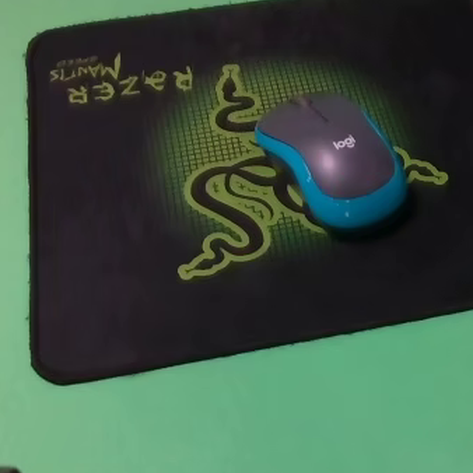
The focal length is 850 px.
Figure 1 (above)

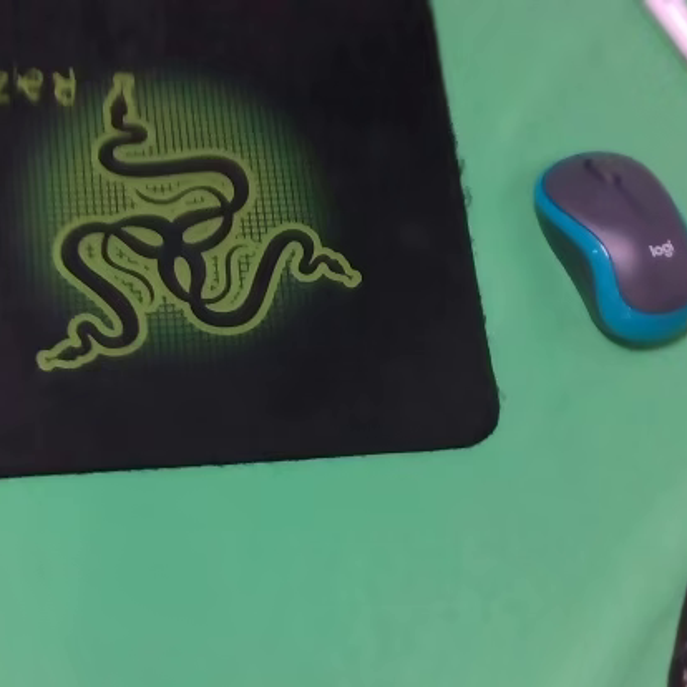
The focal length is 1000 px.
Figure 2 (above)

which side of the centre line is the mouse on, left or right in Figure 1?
right
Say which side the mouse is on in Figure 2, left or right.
right
